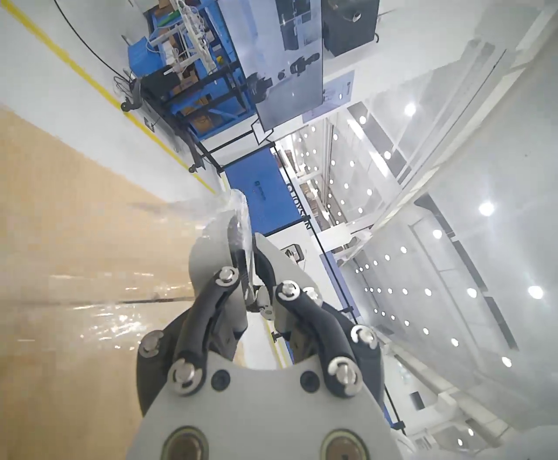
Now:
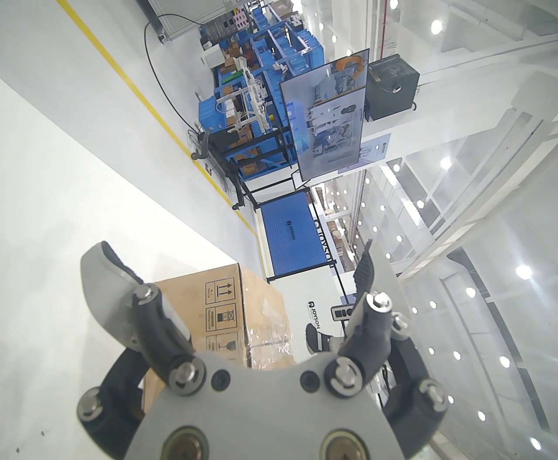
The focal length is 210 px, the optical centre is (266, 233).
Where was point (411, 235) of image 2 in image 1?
[380, 187]
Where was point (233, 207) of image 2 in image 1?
[189, 170]
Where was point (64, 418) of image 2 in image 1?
out of view
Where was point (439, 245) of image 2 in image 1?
[406, 193]
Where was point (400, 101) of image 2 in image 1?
[361, 32]
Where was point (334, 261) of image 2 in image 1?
[307, 216]
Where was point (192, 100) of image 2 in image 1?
[119, 45]
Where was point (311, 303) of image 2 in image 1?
hidden
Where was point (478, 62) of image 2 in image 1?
out of view
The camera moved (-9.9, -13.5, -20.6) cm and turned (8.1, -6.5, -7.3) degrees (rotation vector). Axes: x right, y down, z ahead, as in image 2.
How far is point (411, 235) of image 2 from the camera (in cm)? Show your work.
Same point in image 1: (380, 187)
Lens distortion: small
Without the rotation = (380, 187) rotated by (-8.1, 6.5, 7.3) degrees = (414, 232)
Parallax in x = 414 - 411 = 3 px, too small to triangulate
Depth by eye ~ 500.7 cm
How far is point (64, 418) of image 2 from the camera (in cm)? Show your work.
Same point in image 1: out of view, so can't triangulate
Depth by eye ~ 18.1 cm
